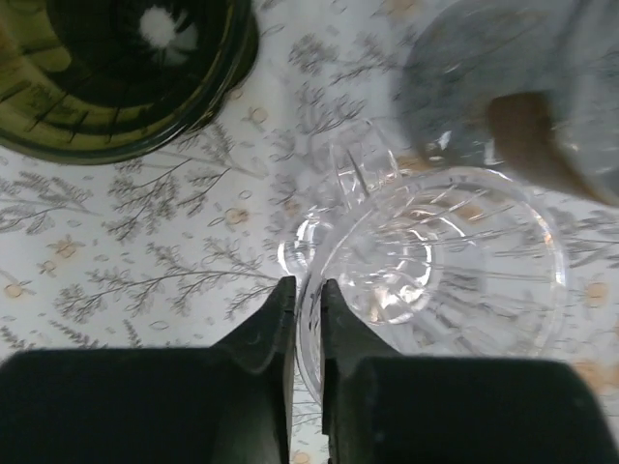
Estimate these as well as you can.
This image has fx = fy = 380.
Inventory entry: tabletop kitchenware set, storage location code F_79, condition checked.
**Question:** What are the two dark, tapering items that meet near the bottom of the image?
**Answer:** Gripper fingers

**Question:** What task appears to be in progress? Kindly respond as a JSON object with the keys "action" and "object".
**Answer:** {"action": "grasping by the rim", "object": "clear vessel with a handle"}

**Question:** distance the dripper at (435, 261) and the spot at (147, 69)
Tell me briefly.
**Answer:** Best guess: 17.3 cm.

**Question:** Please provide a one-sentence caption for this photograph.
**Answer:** A gripper holds the rim of a clear, handled vessel above a white surface with a floral pattern.

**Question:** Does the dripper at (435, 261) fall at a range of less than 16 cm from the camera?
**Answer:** Nope

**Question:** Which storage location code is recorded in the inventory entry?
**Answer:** The recorded storage location code is F_79.

